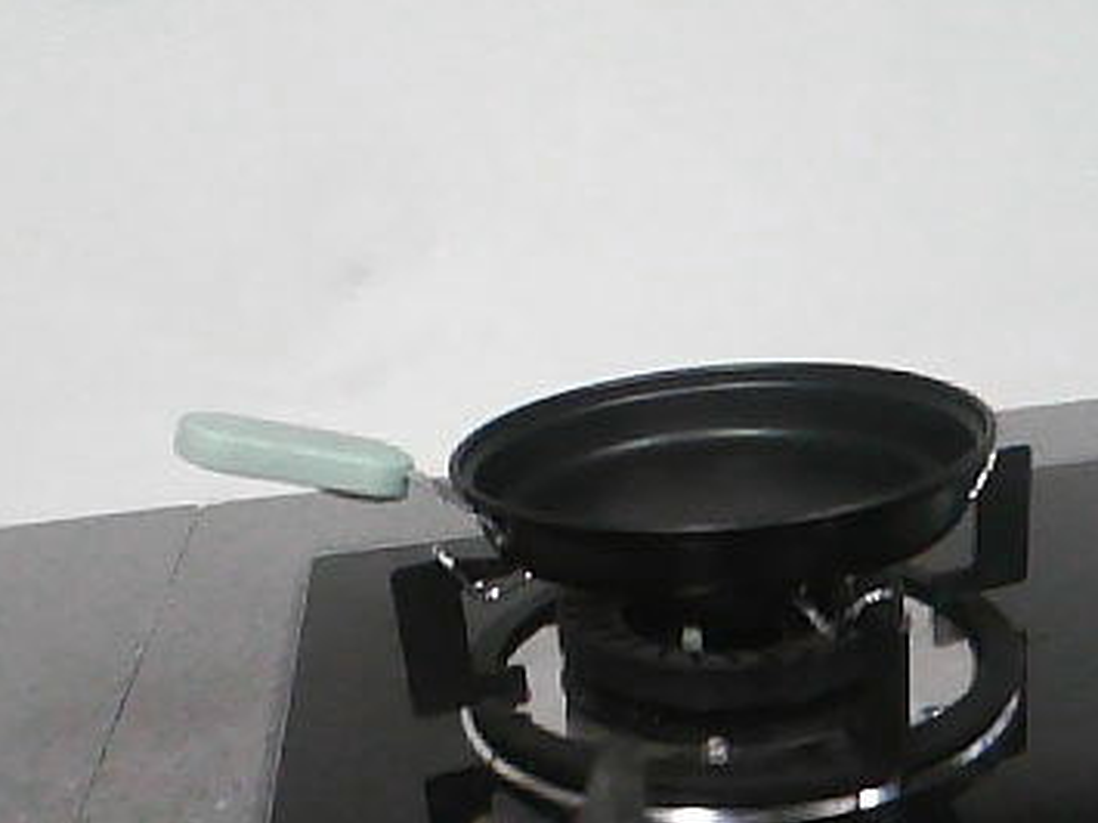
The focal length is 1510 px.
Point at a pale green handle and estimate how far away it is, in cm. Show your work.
Position in the image: (224, 443)
Edge pixels: (178, 435), (410, 474)
Size in the image = sqrt((410 - 178)^2 + (474 - 435)^2) = 235 px
Real size: about 6.2 cm
Distance from the camera = focal length * real size / size in the image = 1510 * 6.2 / 235 = 39.8 cm
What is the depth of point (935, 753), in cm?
42.7
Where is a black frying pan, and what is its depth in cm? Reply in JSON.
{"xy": [725, 481], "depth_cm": 51.6}
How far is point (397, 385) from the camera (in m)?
0.723
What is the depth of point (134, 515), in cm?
72.5
